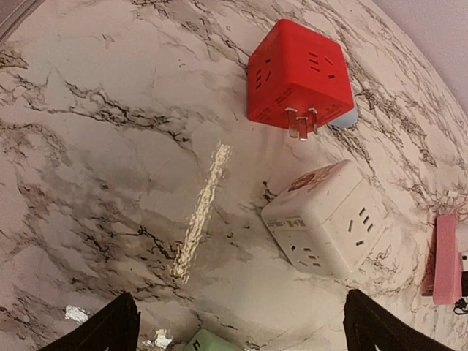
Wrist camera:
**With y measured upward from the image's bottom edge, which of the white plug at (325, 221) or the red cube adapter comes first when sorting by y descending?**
the red cube adapter

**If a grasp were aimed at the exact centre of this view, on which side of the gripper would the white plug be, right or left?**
right

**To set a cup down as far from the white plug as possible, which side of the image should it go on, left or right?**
left

